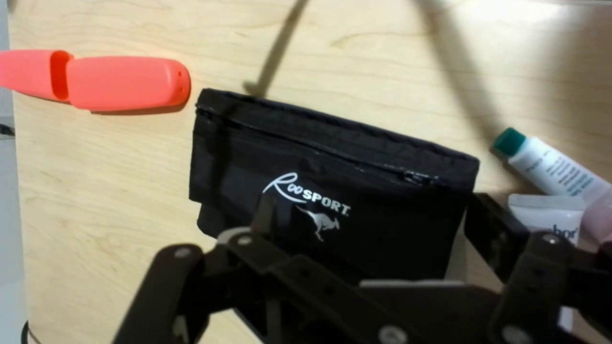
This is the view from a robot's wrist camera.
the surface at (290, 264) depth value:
9.5 centimeters
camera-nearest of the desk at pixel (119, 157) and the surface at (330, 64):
the surface at (330, 64)
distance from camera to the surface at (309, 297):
8.2 centimeters
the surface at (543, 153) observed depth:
15.2 centimeters
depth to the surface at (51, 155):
35.4 centimeters
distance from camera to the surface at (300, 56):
21.2 centimeters
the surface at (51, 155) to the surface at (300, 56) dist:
29.6 centimeters
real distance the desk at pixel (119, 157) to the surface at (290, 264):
26.9 centimeters
